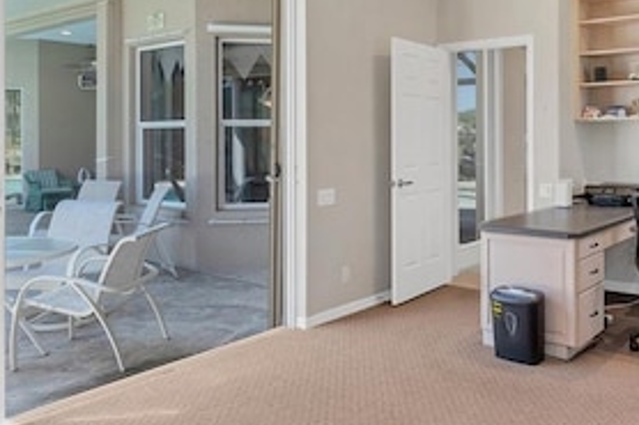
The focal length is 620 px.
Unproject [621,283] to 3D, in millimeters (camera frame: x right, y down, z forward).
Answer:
(2532, 610, 4830)

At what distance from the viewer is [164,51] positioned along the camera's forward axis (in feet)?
20.2

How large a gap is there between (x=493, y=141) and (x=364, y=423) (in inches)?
161

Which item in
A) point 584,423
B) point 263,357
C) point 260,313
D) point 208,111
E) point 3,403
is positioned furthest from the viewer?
point 208,111

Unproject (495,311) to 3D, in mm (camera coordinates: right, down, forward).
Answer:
(1062, 585, 3608)

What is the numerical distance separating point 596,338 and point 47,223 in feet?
13.3

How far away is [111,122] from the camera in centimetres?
615

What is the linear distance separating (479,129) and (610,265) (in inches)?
84.3

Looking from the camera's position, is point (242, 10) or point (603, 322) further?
point (242, 10)

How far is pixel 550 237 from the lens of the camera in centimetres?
346

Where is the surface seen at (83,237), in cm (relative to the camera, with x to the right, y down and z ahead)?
(-153, 14, 475)

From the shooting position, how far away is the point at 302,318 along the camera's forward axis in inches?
178

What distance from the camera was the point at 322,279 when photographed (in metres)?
4.63

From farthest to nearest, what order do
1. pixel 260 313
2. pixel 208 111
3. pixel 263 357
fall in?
pixel 208 111 → pixel 260 313 → pixel 263 357

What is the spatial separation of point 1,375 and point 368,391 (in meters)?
1.67

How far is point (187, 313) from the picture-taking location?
5.12 metres

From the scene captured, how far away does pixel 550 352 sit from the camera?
359cm

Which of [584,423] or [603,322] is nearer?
[584,423]

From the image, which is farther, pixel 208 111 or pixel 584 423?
pixel 208 111

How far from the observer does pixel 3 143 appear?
3.19m

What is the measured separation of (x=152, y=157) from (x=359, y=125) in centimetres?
237

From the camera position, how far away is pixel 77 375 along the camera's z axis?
4047 millimetres

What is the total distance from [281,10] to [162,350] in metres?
2.39
